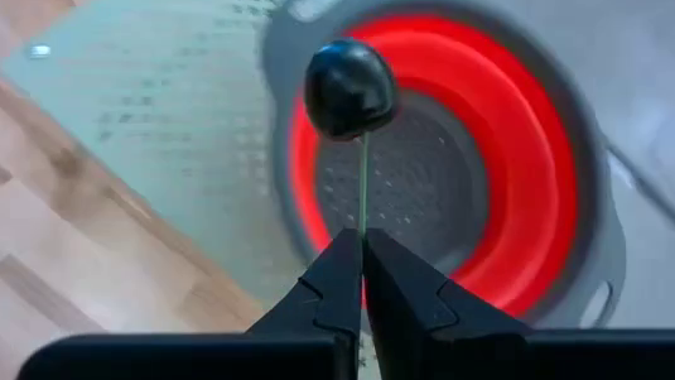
Q1. is the red bowl at column 522, row 171 more distant from the lens than the point at column 341, row 52
Reply YES or NO.
A1. YES

Q2. is the point at column 555, row 29 more distant from the lens than the small dark round fruit at column 348, row 86
Reply YES or NO.
A2. YES

Q3. is the point at column 626, row 58 more distant from the lens than the point at column 632, row 322
Reply YES or NO.
A3. YES

Q4. is the point at column 669, row 77 more distant from the lens than the point at column 570, row 114
Reply YES or NO.
A4. YES

Q5. Can you tell how far the point at column 549, row 313 is from the camera? No need to be exact. Tell me briefly.
A5. Roughly 22 centimetres from the viewpoint.

